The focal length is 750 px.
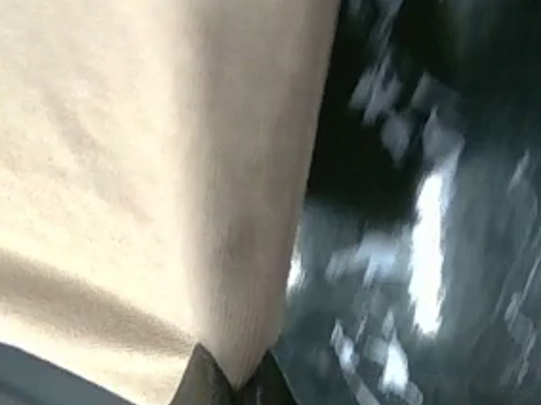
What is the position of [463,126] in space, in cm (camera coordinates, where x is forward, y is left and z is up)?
(12.3, -3.1, 1.2)

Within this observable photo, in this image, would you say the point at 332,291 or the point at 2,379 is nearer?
the point at 332,291

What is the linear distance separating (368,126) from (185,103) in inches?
1.57

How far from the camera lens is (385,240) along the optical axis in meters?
0.152

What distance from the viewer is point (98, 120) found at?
16.8 centimetres

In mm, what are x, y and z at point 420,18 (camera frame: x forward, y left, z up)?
(114, -22, 27)

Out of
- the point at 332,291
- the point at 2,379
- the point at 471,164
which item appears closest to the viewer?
the point at 471,164

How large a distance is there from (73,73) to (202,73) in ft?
0.112

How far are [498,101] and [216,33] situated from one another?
5.3 centimetres

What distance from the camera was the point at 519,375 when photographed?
159 millimetres

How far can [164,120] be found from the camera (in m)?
0.158

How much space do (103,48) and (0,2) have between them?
26 millimetres

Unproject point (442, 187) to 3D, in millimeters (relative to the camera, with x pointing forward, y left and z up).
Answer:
(134, -31, 3)

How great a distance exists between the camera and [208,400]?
10.7cm

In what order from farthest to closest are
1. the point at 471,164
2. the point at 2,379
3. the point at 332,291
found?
the point at 2,379 → the point at 332,291 → the point at 471,164

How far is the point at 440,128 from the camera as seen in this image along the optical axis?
12.6 cm

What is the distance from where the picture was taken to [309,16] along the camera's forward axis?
12.8 centimetres

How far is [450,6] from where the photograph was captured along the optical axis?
111 mm

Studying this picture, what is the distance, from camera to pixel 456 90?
4.72 inches

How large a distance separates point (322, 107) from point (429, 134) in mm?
20
